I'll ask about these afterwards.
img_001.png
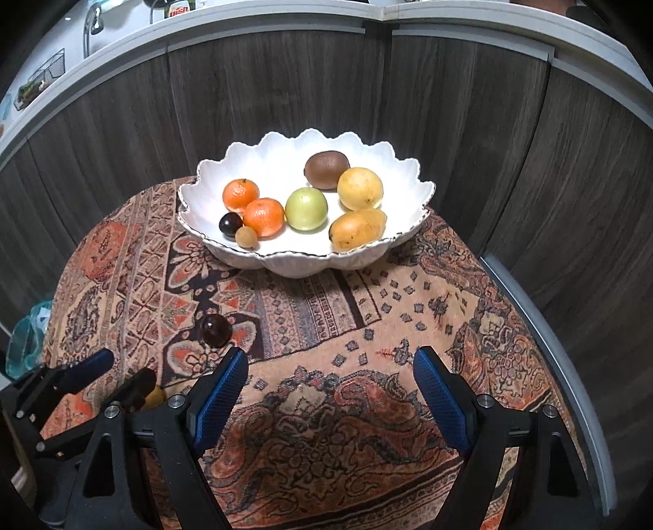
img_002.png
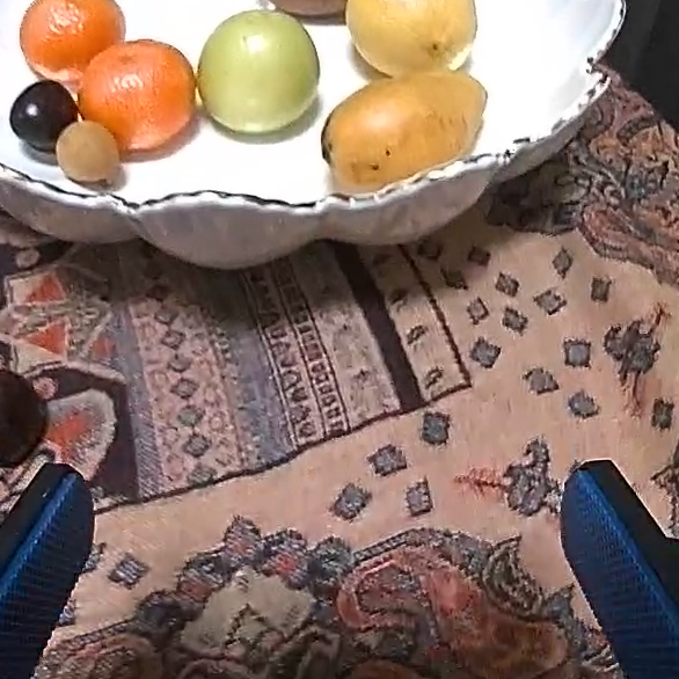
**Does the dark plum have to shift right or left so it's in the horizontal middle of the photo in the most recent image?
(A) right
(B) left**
(A)

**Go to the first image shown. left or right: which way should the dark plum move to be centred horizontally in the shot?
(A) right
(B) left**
(A)

